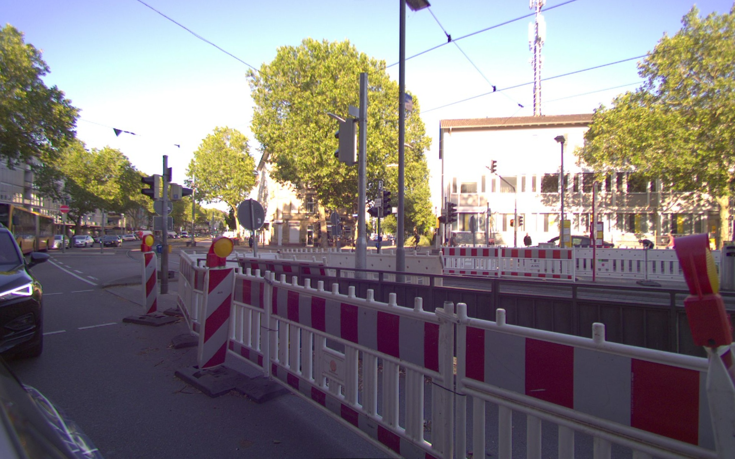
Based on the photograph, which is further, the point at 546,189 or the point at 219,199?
the point at 219,199

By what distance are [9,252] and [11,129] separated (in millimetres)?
36104

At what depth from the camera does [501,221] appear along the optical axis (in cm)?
3779

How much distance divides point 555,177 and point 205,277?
139 feet

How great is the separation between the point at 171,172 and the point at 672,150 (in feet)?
98.0

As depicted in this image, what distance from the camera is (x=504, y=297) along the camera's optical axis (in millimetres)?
9346

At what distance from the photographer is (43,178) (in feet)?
196

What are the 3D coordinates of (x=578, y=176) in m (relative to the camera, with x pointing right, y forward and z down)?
(20.54, 36.20, -4.72)

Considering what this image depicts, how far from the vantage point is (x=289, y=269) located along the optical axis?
5.80m

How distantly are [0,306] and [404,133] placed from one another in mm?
4681

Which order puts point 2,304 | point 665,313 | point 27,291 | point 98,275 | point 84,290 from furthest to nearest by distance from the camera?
point 98,275 → point 84,290 → point 665,313 → point 27,291 → point 2,304

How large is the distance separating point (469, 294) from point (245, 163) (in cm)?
5531

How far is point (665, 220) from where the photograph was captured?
35.2 meters

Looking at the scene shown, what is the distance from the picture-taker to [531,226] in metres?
37.0

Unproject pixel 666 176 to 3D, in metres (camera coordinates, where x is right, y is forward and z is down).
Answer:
(22.78, 28.54, -3.76)

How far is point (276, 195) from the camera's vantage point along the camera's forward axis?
54.8 metres

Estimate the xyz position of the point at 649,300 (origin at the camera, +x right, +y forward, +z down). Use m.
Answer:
(6.81, 9.05, 1.67)

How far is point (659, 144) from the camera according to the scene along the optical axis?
2705 centimetres

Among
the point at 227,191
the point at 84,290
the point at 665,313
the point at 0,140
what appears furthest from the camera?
the point at 227,191

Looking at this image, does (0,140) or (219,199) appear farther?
(219,199)

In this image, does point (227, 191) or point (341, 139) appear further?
point (227, 191)

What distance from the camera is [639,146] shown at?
2520cm

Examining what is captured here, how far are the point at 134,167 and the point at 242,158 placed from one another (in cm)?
2524
